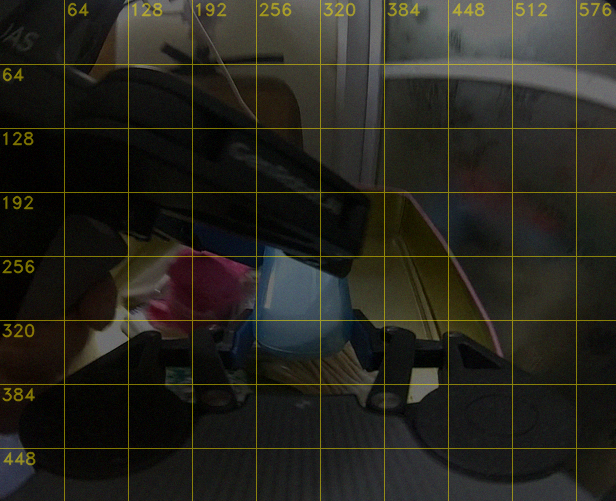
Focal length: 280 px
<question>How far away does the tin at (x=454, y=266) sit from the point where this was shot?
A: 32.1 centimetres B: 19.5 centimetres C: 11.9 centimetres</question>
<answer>B: 19.5 centimetres</answer>
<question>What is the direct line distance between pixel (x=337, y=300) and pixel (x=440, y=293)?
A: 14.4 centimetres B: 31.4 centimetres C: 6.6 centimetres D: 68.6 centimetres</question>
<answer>A: 14.4 centimetres</answer>
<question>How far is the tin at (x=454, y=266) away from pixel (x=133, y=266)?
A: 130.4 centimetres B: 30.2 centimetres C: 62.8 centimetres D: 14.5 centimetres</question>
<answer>B: 30.2 centimetres</answer>
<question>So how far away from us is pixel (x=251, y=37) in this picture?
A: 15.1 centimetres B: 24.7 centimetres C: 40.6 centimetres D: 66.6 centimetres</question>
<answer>C: 40.6 centimetres</answer>
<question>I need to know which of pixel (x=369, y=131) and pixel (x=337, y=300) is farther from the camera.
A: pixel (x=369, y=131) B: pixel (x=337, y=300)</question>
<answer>A: pixel (x=369, y=131)</answer>
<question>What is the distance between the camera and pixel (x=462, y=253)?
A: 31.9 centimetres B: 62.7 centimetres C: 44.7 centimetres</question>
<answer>A: 31.9 centimetres</answer>
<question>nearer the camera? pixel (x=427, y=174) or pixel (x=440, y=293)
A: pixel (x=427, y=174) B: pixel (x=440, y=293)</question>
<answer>B: pixel (x=440, y=293)</answer>
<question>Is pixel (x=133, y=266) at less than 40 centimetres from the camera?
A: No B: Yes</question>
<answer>B: Yes</answer>
